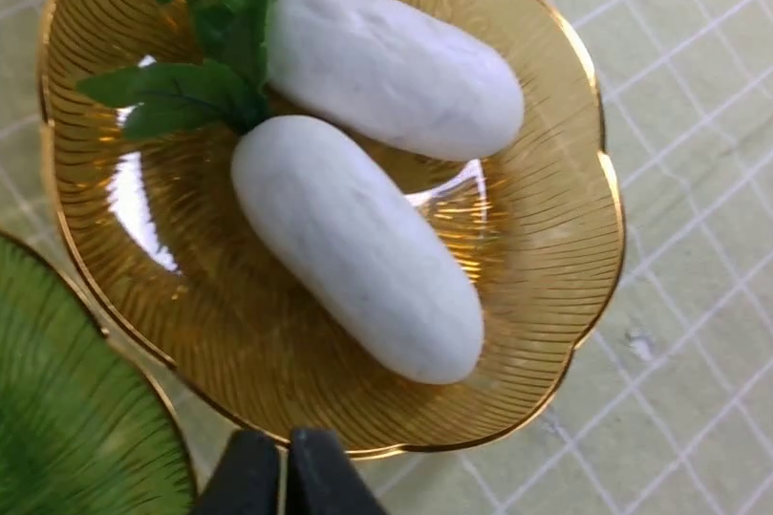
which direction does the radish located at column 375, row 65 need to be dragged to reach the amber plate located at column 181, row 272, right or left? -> left
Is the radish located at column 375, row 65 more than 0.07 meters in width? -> No.
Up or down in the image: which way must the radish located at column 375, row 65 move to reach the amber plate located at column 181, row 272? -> down
